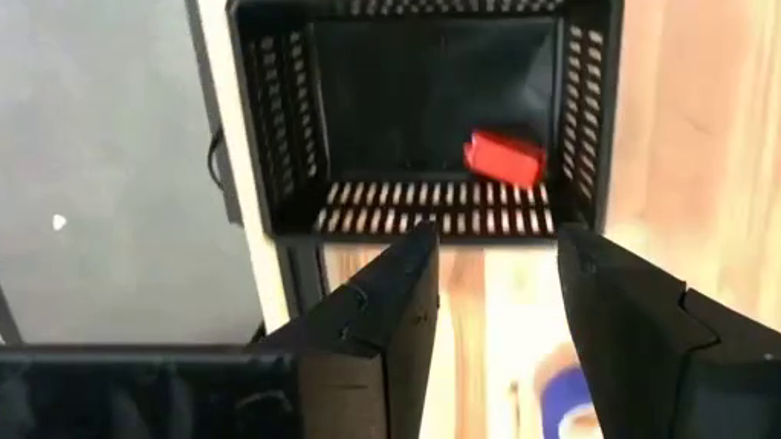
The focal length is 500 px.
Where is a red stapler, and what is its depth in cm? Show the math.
Pixel: (503, 155)
Endpoints: (463, 146), (541, 169)
Size in the image = √((541 - 463)² + (169 - 146)²) = 81 px
Actual size ≈ 4.0 cm
Depth = focal length · actual size / size in the image = 500 · 4.0 / 81 = 24.7 cm
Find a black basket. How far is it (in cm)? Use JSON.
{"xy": [272, 118], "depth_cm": 22.4}
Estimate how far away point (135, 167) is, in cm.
109.7
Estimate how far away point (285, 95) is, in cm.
23.2
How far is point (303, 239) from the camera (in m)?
0.226
